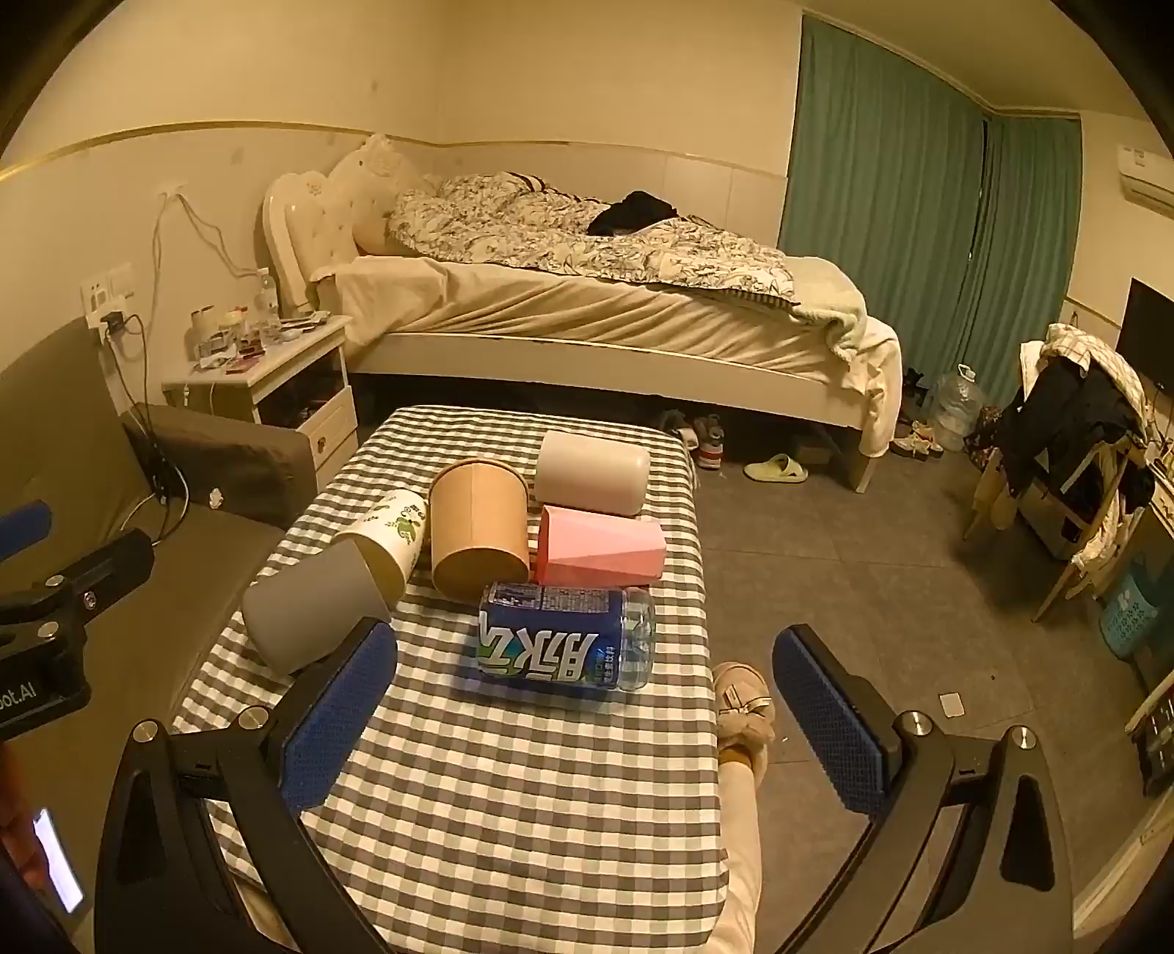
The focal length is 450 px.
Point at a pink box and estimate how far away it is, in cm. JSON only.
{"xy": [585, 548], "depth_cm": 33.2}
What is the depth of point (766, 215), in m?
2.202
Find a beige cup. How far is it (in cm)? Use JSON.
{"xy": [478, 498], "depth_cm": 32.8}
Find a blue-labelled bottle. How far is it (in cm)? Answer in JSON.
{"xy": [544, 634], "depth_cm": 25.9}
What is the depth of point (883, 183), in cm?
192.0
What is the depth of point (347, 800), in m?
0.202
